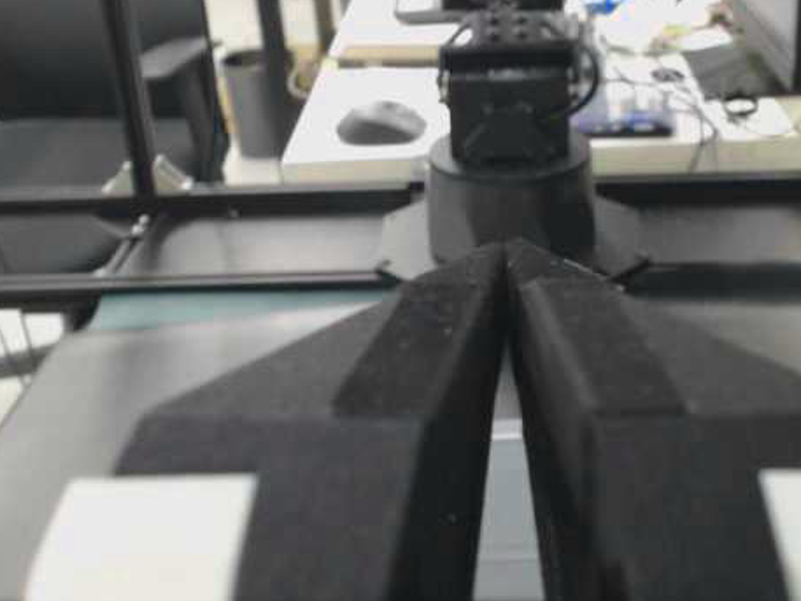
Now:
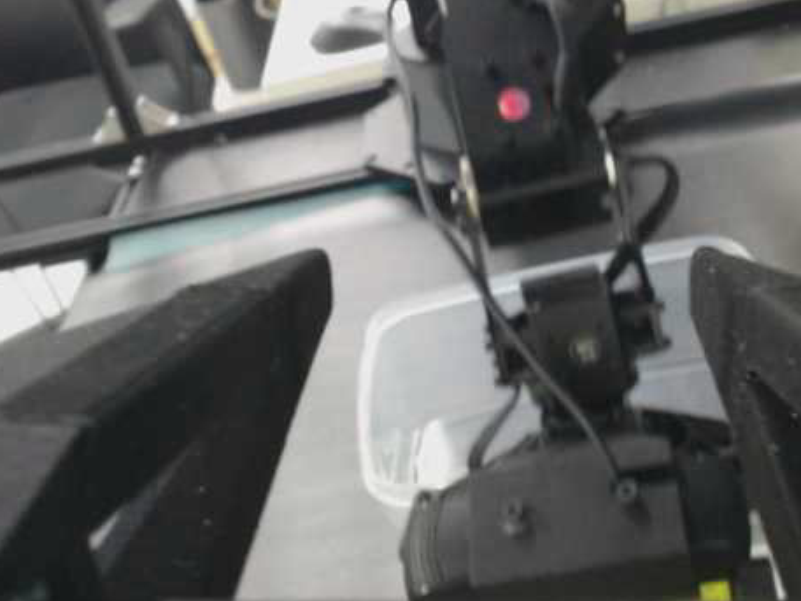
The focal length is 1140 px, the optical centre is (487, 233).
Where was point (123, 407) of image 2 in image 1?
on the gripper
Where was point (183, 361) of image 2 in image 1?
on the gripper
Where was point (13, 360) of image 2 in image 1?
on the gripper
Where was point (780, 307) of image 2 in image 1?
on the gripper
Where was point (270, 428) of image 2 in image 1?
on the gripper
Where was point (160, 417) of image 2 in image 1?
on the gripper
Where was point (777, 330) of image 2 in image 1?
on the gripper
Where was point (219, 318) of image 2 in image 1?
on the gripper
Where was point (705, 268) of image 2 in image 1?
on the gripper
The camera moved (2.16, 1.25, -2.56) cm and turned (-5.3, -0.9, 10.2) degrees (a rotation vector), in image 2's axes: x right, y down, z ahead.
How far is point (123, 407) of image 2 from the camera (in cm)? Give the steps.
Match in image 1: it moves with the camera, so can't triangulate
Estimated depth: about 9.2 cm
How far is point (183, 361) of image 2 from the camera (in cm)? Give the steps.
Match in image 1: it moves with the camera, so can't triangulate
Estimated depth: about 10.5 cm
